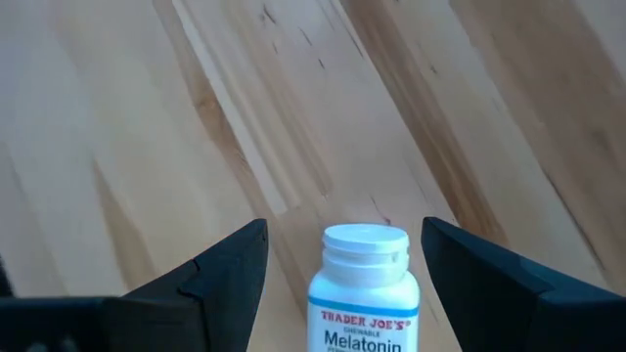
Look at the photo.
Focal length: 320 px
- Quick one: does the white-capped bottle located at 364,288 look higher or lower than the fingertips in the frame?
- Lower.
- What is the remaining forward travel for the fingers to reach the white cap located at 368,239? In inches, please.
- ~0.8 inches.
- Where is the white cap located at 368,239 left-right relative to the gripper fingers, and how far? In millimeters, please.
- Right 10 millimeters.
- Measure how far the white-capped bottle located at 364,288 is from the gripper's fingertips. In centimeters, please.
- ~3.4 centimeters.
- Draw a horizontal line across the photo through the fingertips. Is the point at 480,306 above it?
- No.
